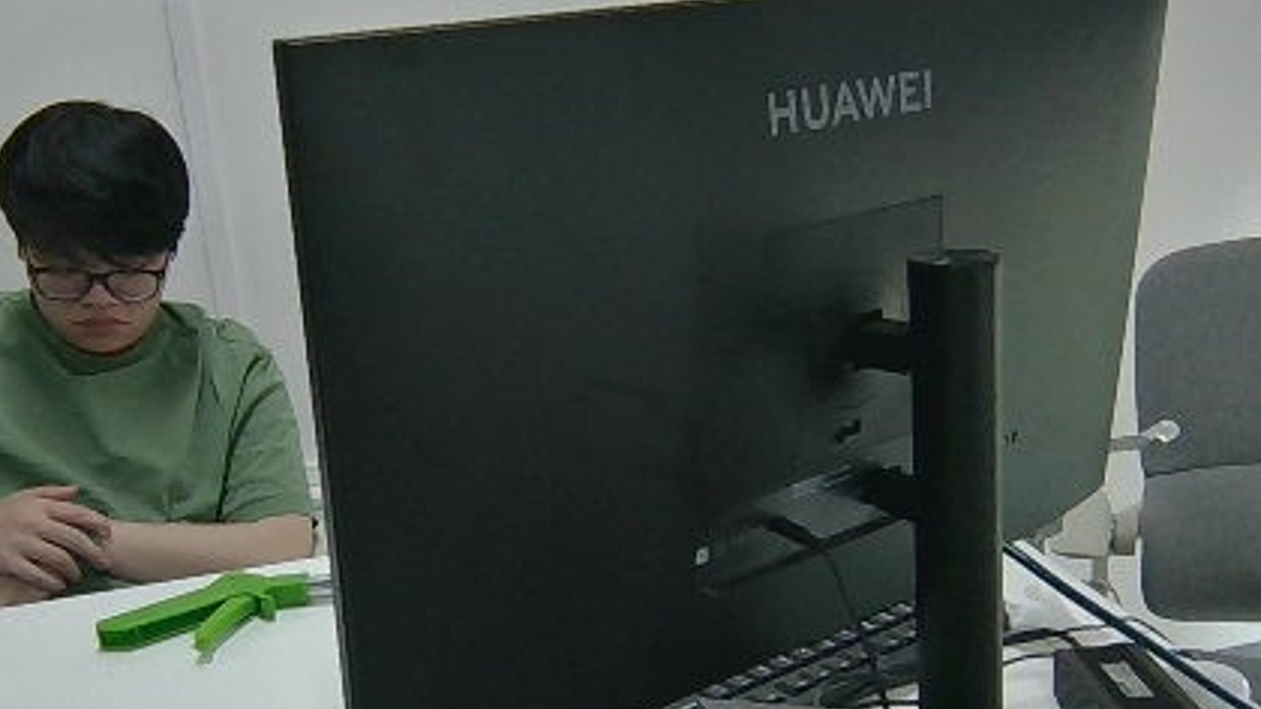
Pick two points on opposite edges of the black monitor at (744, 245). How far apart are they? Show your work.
Actual span ≈ 31.4 cm
Edges: (720, 1), (785, 649)
Apparent span = sqrt((785 - 720)^2 + (649 - 1)^2) = 651 px
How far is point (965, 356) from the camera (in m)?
0.593
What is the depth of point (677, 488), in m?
0.621
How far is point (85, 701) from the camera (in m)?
0.988
